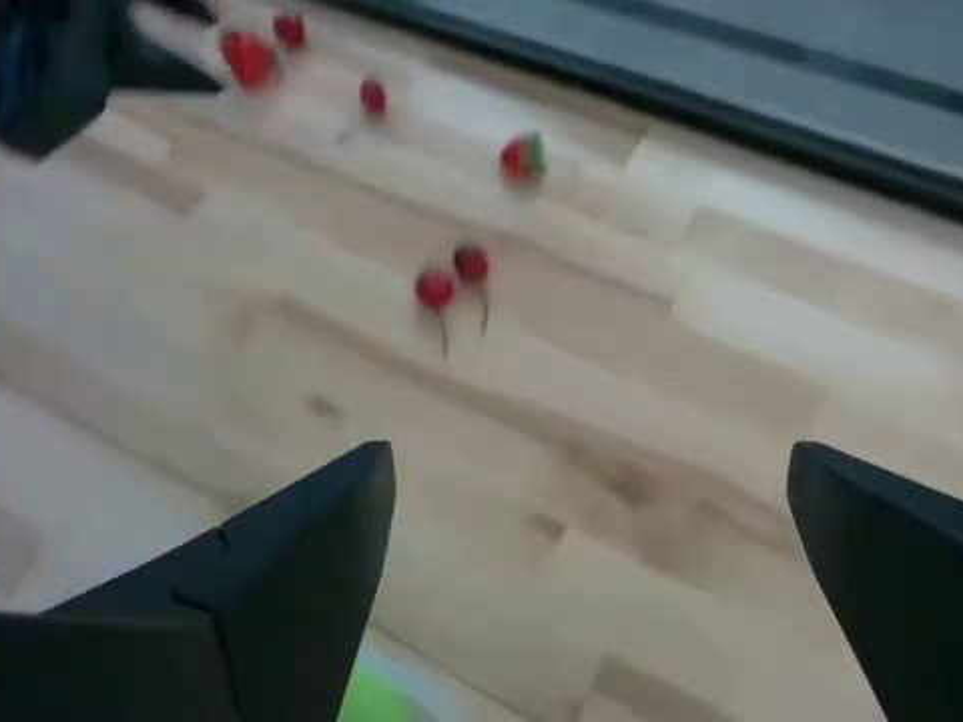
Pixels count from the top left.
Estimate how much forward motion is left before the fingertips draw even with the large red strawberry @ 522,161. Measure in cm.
34.2 cm

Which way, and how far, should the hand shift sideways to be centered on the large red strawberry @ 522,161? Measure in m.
0.029 m to the left

